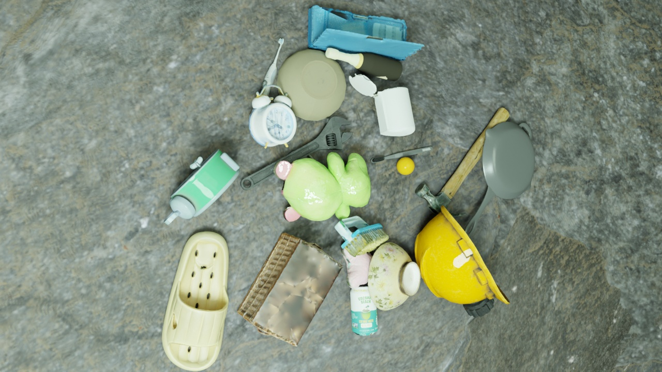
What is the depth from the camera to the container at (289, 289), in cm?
92.1
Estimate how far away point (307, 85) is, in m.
0.969
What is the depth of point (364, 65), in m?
1.002
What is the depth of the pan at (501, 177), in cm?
115.4
